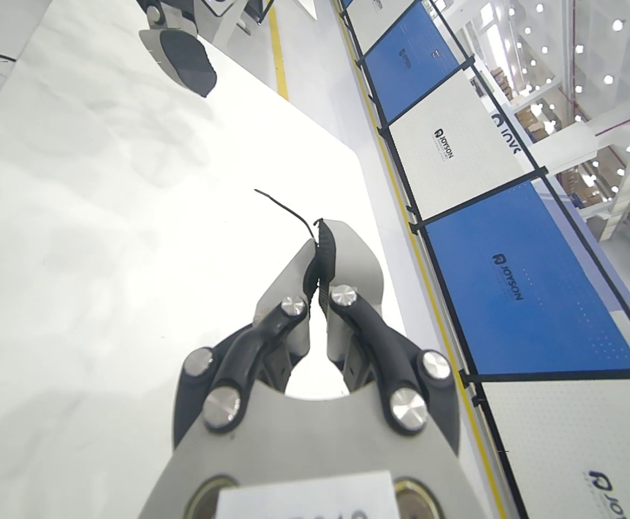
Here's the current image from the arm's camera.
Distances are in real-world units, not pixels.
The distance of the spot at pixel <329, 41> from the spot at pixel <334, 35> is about 0.338 m.
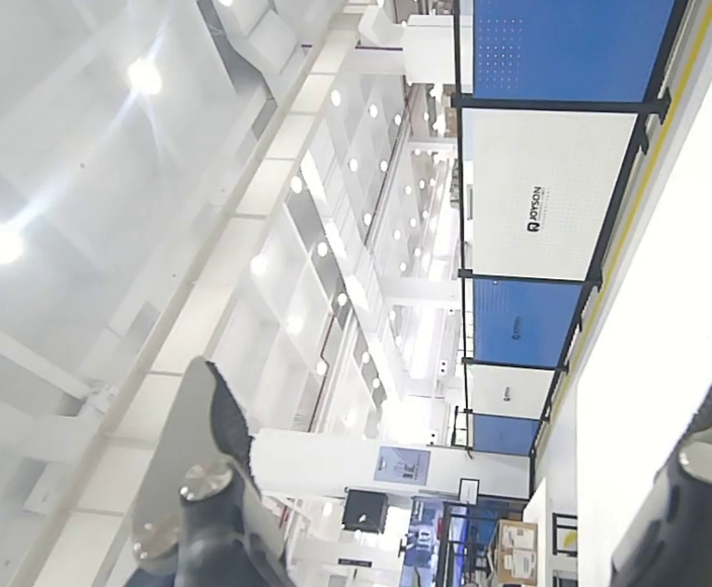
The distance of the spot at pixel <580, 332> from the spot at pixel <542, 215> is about 1.274 m.
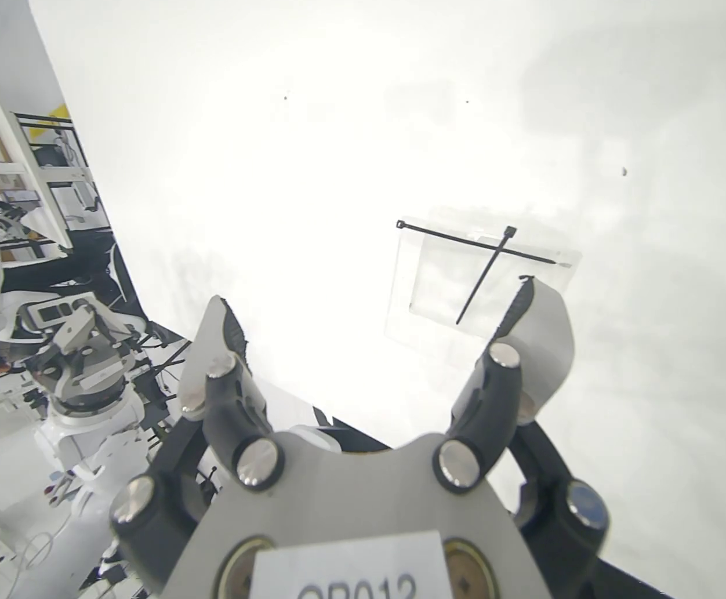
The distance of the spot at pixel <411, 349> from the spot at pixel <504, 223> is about 0.133 m.
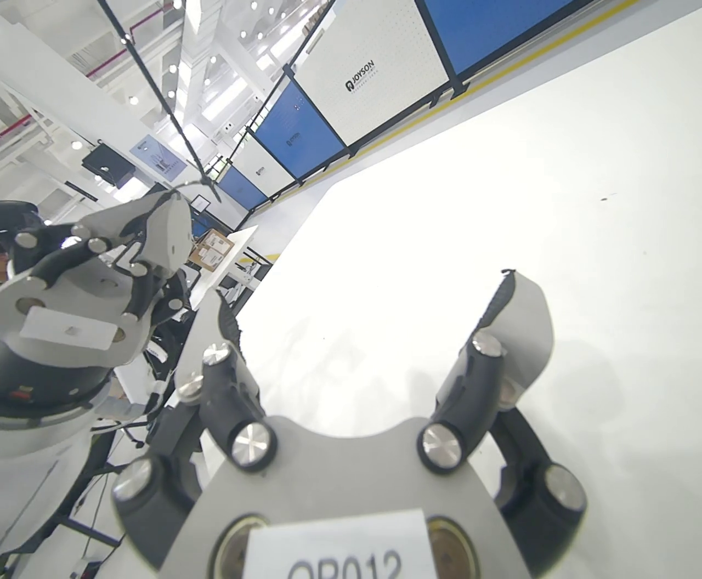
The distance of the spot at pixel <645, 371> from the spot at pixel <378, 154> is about 2.523 m.
